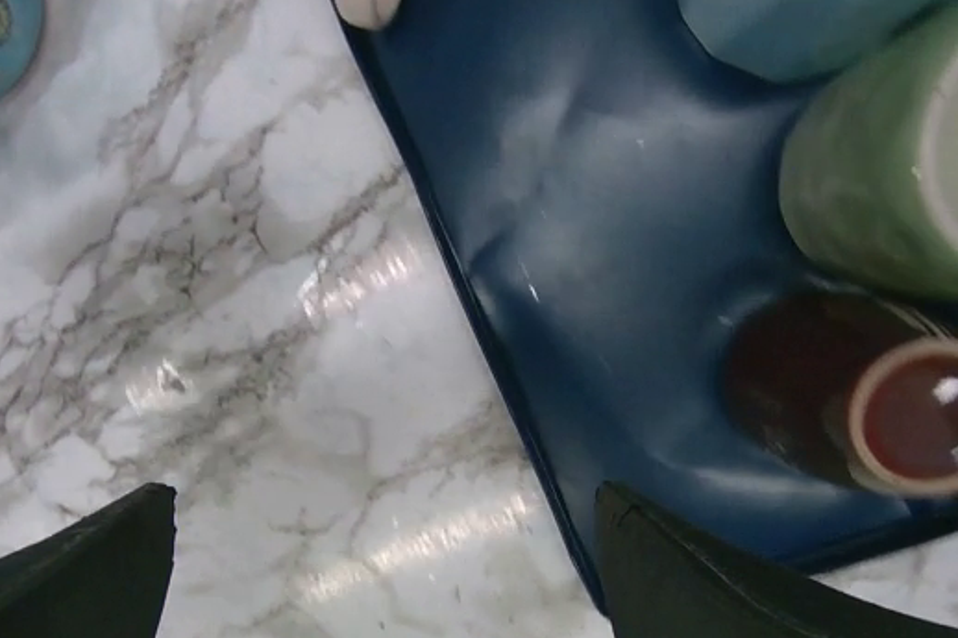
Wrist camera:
[INFO] depth to the maroon mug at [844, 383]: 19.9 centimeters
[INFO] the glossy dark blue tray at [589, 158] left/right from fingers: 7.4 centimeters to the right
[INFO] the maroon mug at [844, 383] left-right relation to gripper: right
[INFO] forward gap from the jaw tips along the gripper's axis to the glossy dark blue tray at [589, 158]: 16.7 centimeters
